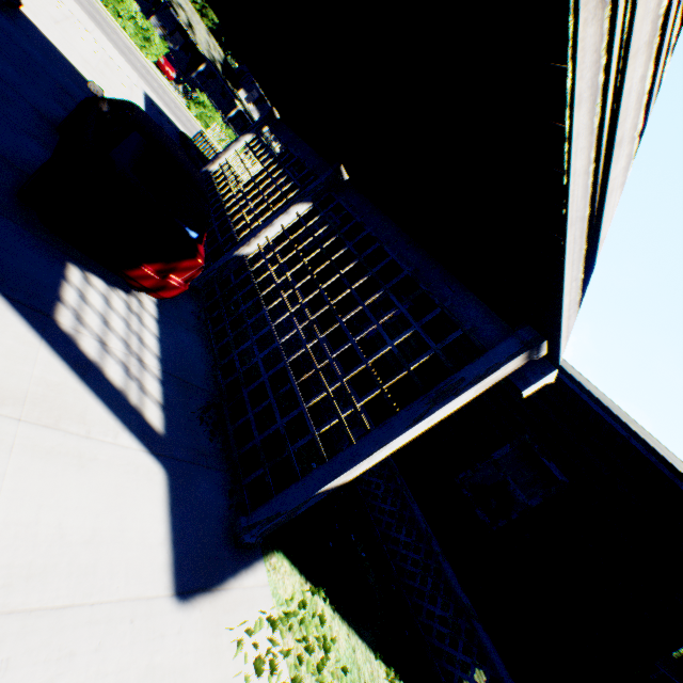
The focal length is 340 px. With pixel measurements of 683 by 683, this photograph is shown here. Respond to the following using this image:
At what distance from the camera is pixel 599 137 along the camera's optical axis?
1555 mm

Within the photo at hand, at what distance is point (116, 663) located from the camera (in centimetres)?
215

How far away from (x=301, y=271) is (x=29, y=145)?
300 inches

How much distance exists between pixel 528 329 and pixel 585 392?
113 inches

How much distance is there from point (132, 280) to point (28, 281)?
3.52 ft

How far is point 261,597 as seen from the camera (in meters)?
3.45

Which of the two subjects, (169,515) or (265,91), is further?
(265,91)

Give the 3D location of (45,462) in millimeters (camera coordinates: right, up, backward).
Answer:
(-2187, -894, -2521)

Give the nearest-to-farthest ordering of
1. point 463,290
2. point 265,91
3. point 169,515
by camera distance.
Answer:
point 169,515 → point 463,290 → point 265,91

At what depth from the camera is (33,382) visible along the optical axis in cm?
282

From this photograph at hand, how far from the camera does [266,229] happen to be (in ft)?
21.3

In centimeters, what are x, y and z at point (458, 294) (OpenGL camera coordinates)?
(146, 59, -426)

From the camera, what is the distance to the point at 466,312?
4.09 m

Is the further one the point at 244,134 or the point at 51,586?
the point at 244,134

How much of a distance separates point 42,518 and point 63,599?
0.53m

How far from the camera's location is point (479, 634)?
5.28m

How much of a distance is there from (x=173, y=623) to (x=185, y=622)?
0.36 feet

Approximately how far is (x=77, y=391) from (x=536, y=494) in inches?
636

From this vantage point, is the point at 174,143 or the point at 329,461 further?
the point at 174,143

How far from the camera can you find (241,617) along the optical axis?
311 centimetres

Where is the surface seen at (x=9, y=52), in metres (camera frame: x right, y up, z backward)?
(-6.19, 5.37, -6.36)

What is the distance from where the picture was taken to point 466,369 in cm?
333

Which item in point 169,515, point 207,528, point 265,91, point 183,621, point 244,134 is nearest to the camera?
point 183,621
